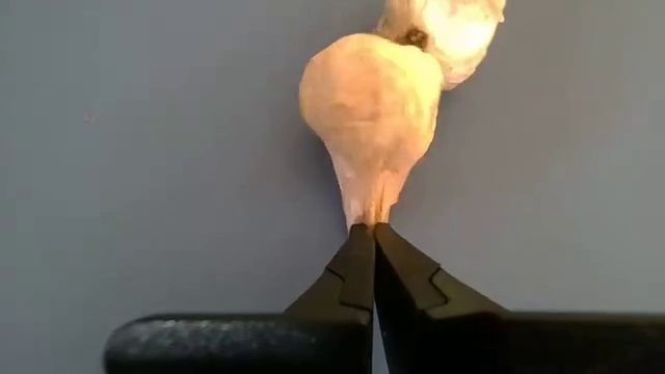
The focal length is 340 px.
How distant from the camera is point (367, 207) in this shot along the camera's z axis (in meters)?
0.11

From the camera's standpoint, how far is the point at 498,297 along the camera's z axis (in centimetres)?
11.2

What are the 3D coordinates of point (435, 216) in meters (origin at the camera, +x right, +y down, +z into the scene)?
(0.037, 0.011, 0.121)

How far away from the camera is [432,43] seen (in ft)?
0.37

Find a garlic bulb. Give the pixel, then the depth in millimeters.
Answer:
(370,104), 101 millimeters

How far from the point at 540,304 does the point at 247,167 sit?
11.1cm

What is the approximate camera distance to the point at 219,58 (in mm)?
139

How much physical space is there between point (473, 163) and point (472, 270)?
0.132 ft

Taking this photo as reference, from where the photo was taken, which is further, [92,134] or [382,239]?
[92,134]

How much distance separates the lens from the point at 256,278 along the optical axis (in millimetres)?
110

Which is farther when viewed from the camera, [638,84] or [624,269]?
[638,84]

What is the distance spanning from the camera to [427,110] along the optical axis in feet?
0.34

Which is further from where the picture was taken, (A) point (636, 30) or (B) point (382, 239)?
(A) point (636, 30)

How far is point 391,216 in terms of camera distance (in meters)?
0.12

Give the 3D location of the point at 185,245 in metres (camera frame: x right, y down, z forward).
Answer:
(-0.049, 0.020, 0.113)

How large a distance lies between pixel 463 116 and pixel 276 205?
8.2cm

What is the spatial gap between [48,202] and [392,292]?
0.12m

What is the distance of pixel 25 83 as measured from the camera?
0.13 metres
